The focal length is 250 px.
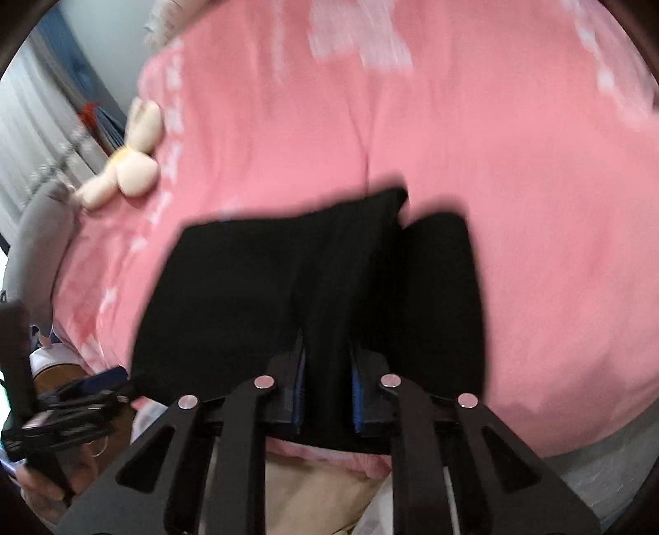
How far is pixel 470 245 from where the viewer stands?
17.2 centimetres

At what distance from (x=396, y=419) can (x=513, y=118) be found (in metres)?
0.374

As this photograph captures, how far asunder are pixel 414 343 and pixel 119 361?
0.492m

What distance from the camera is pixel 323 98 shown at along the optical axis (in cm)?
41.0

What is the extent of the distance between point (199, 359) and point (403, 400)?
0.145m

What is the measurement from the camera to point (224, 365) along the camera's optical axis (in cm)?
14.8

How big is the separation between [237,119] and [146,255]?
36.1cm

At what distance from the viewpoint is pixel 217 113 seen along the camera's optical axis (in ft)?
1.598

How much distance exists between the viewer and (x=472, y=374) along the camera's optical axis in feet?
0.396

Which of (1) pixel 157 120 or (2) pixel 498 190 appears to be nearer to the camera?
(2) pixel 498 190

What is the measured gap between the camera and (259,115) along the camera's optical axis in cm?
45.3

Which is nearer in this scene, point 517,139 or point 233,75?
point 517,139

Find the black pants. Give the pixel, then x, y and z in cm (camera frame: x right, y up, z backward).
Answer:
(255, 296), at (-5.0, -1.9, -17.4)

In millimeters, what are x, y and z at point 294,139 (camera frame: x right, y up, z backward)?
(-61, 238, -423)

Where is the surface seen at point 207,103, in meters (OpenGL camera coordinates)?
(-0.302, 0.418, -0.491)

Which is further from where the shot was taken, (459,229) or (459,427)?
(459,229)

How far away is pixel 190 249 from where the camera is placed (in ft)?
0.766

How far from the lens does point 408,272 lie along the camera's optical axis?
0.167 metres
